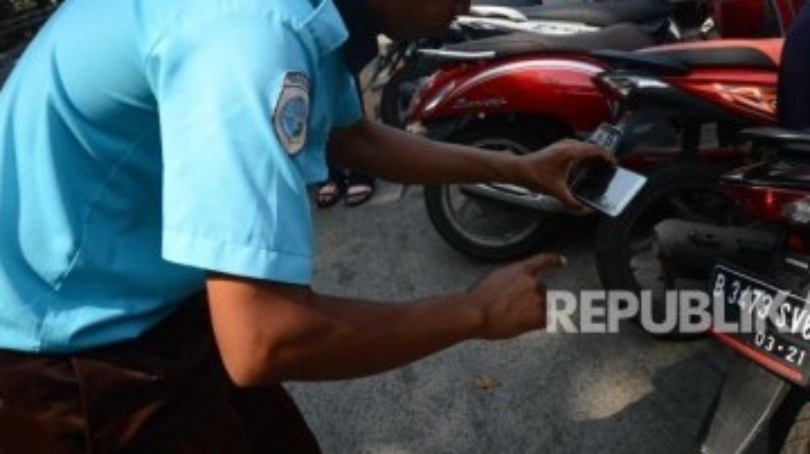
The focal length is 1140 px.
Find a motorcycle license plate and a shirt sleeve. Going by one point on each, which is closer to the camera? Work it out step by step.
Motorcycle license plate: pixel (770, 324), depth ≈ 170.0 cm
Shirt sleeve: pixel (235, 147), depth ≈ 124.9 cm
Comparison: 124.9 < 170.0
Answer: shirt sleeve
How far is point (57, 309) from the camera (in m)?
1.411
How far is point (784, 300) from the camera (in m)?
1.701
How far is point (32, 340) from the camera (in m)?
1.420
